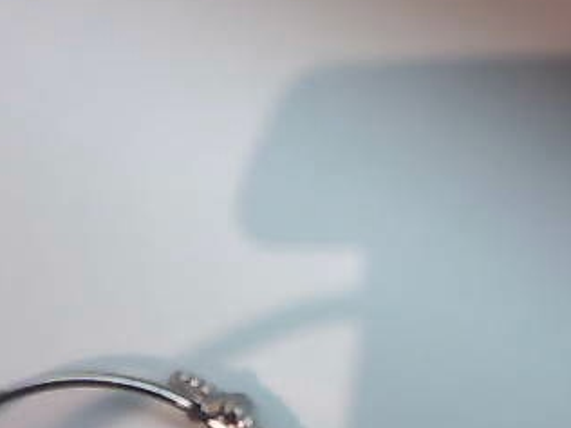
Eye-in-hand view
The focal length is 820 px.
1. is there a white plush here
no
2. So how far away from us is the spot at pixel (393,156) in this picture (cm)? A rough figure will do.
11 centimetres
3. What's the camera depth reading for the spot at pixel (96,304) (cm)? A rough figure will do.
12 centimetres
